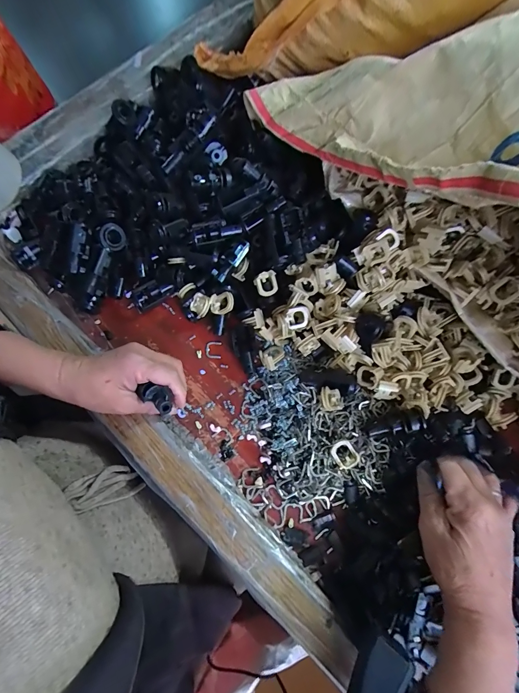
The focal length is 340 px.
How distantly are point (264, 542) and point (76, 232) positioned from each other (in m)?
0.359

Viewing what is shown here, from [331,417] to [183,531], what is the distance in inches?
8.38

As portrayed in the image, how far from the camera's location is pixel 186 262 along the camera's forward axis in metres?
0.375

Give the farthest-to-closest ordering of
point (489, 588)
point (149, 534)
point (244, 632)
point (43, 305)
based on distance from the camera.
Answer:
point (244, 632) → point (43, 305) → point (149, 534) → point (489, 588)

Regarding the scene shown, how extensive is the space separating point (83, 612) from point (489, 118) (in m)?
0.432

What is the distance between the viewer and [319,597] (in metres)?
0.294

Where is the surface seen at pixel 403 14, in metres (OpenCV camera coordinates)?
(0.149, -0.345, 0.378)

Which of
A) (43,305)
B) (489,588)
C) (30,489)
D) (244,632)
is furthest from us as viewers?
(244,632)

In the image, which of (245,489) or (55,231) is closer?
(245,489)

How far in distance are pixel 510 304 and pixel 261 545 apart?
33.1 cm

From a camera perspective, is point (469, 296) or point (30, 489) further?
point (469, 296)

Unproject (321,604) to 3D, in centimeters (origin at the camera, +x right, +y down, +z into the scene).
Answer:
(5.4, 22.8, 29.1)

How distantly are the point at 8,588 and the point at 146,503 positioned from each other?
7.68 inches

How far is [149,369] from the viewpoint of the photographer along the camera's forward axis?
11.86 inches

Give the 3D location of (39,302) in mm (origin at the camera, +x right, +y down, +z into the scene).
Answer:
(-244, -48, 371)

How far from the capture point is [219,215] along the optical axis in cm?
37.6

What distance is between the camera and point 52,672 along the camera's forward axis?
0.461ft

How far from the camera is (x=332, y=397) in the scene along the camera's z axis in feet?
1.114

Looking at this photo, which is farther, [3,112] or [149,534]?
[3,112]

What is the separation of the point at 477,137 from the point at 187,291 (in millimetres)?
295

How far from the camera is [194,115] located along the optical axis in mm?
407

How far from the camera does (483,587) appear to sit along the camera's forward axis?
22.4cm

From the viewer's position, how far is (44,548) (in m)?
0.169
